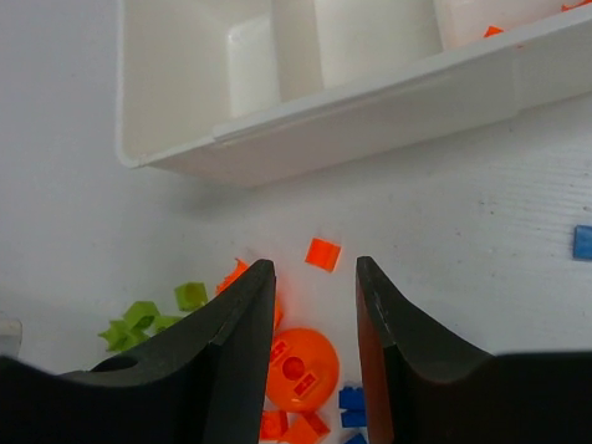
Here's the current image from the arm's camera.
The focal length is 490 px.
Find the distance between the surface at (398, 379) and the camera.

0.061 m

does the white tray at pixel (367, 115) sit further than 0.1 m away from the lens
Return a boolean.

True

Compute the depth of the lone blue brick at pixel (587, 243) in camera coordinates.

0.227 m

distance from the lone blue brick at pixel (587, 243) to the white tray at pixel (367, 115)?

0.123 m

Depth reading at the orange square at pixel (323, 255)?

0.296 m

I'm wondering how far the surface at (498, 164) is from the orange square at pixel (323, 255).

0.112 m

Which one is closer up, the surface at (320, 8) or the surface at (19, 235)?

The surface at (320, 8)

